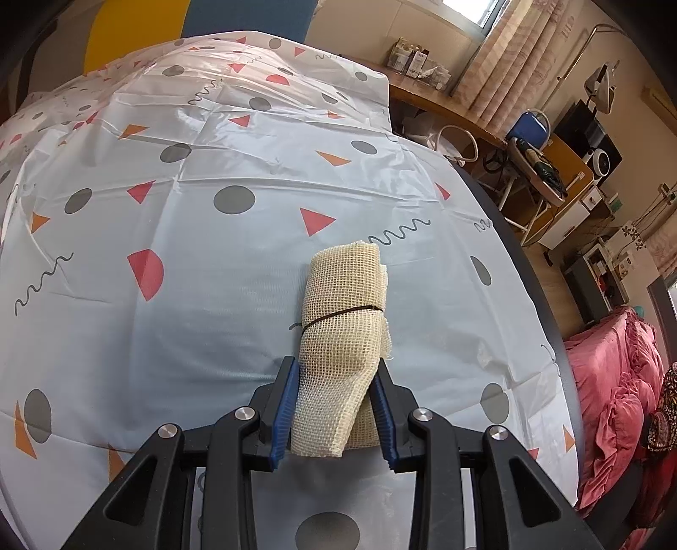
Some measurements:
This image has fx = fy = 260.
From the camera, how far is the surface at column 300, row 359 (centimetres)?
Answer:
The z-distance from the camera to the surface at column 300, row 359 is 12 cm.
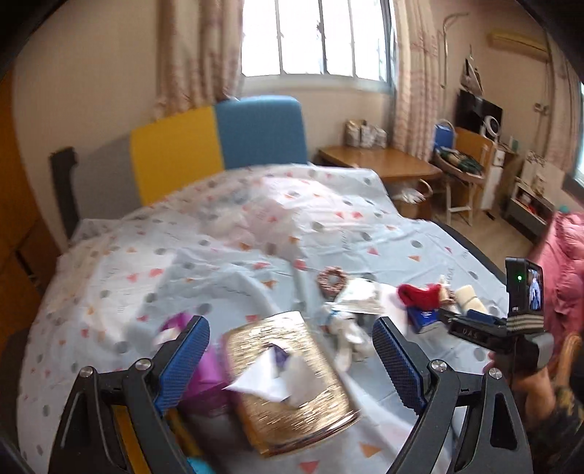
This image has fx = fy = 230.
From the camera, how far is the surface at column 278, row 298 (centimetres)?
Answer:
The z-distance from the camera to the surface at column 278, row 298 is 42 cm.
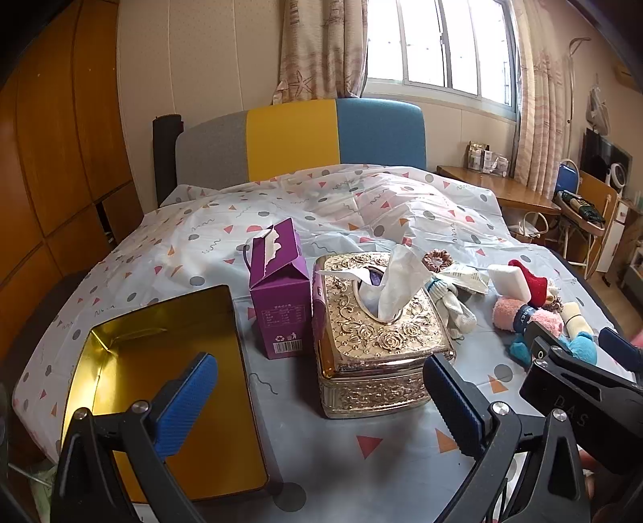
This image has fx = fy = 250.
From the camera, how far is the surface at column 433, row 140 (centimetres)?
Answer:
The z-distance from the camera to the surface at column 433, row 140 is 108 cm.
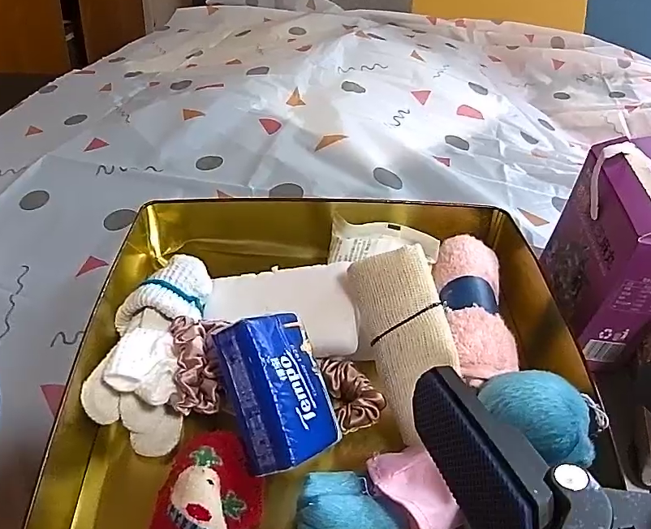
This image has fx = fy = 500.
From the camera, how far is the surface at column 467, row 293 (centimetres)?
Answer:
The z-distance from the camera to the surface at column 467, row 293 is 31 cm.
